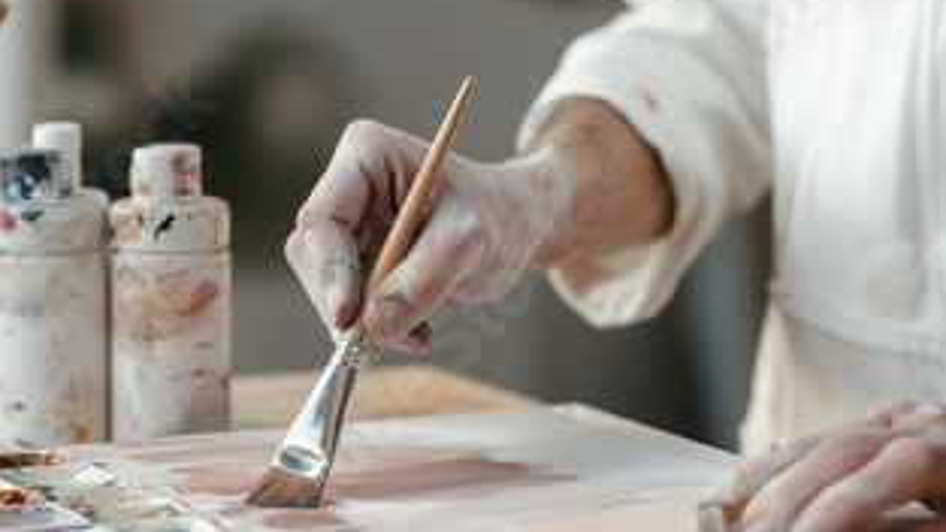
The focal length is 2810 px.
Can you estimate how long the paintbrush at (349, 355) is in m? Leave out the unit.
0.20
